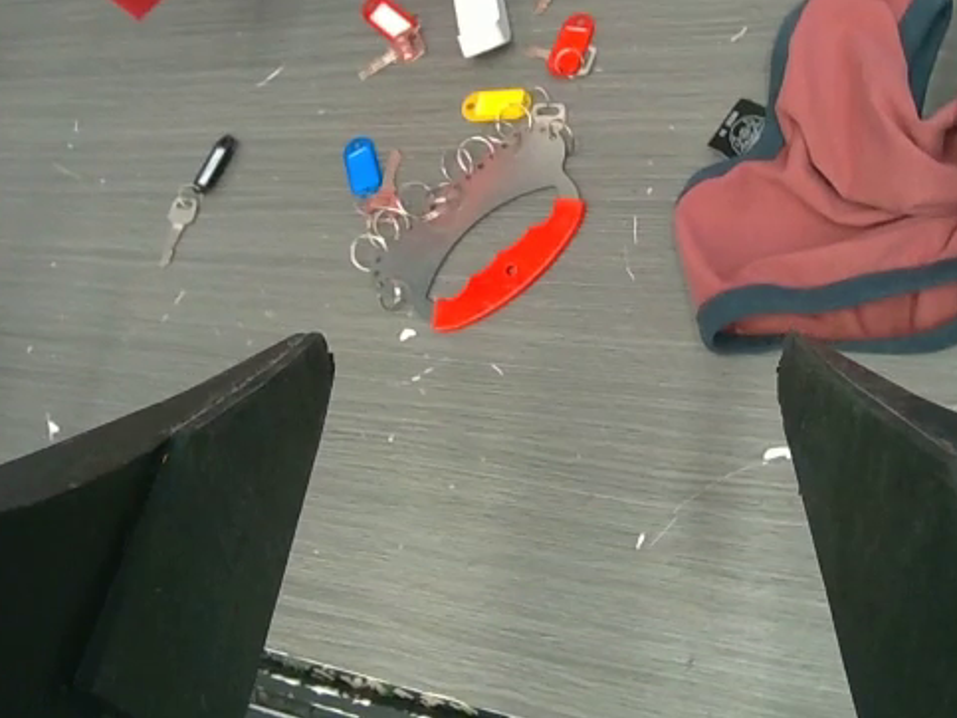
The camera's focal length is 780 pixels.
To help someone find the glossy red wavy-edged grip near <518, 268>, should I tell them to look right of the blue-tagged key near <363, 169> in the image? Yes
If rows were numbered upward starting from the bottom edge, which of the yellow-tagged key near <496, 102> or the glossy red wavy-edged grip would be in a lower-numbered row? The glossy red wavy-edged grip
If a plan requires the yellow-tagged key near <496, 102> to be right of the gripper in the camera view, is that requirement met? No
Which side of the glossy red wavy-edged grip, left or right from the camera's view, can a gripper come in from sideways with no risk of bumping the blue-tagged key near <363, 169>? Right
